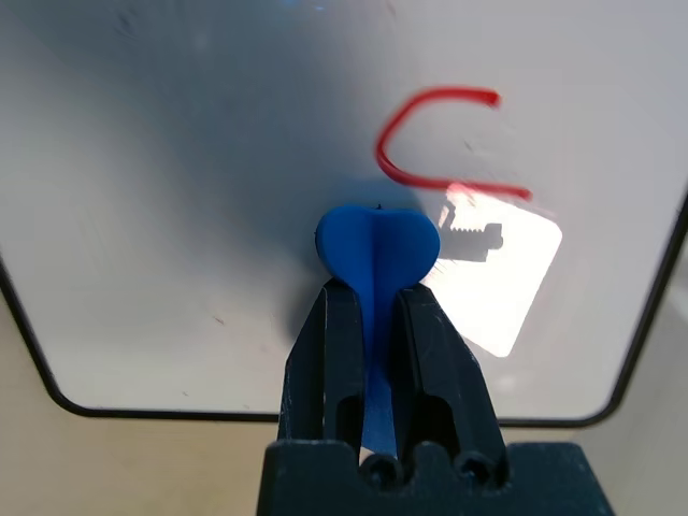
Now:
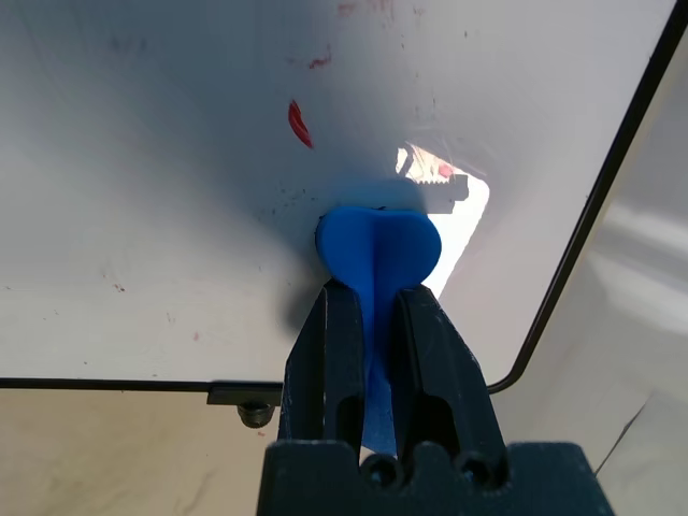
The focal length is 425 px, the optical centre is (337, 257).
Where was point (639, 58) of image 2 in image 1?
out of view
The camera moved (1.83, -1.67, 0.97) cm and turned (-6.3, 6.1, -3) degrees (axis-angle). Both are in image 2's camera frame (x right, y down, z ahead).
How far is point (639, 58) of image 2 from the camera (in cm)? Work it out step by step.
Match in image 1: out of view, so can't triangulate
Depth by eye ≈ 10.7 cm
